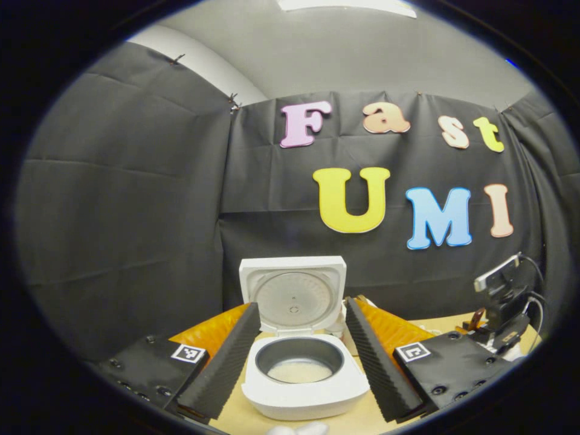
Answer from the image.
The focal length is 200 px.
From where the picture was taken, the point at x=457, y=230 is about 26.4 in away.
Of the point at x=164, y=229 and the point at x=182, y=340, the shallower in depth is the point at x=182, y=340.
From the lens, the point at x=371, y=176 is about 32.7 in away.
